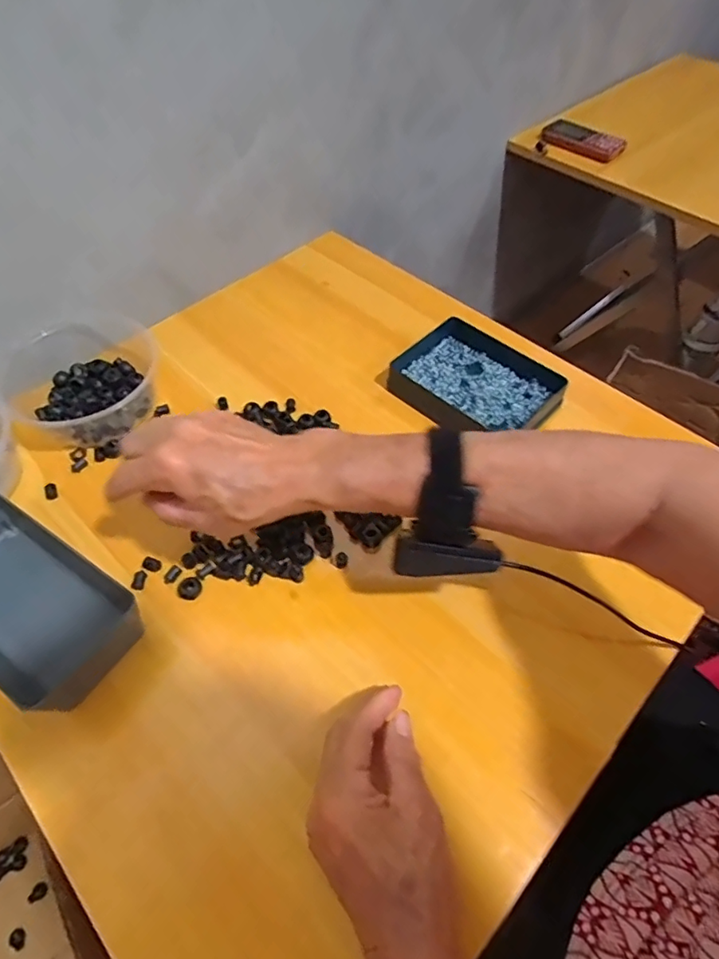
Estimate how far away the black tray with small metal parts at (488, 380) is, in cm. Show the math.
Opposite edges: (406, 349), (541, 424)
Physical span parallel to the image plane ≈ 15.5 cm
Apparent span = √((541 - 406)² + (424 - 349)²) = 154 px
Focal length ≈ 530 px
Depth = focal length × physical span / apparent span = 530 × 15.5 / 154 = 53.3 cm
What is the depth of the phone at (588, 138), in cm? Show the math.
Opposite edges: (542, 128), (620, 154)
Physical span parallel to the image plane ≈ 13.5 cm
Apparent span = √((620 - 542)² + (154 - 128)²) = 82 px
Depth = focal length × physical span / apparent span = 530 × 13.5 / 82 = 87.3 cm
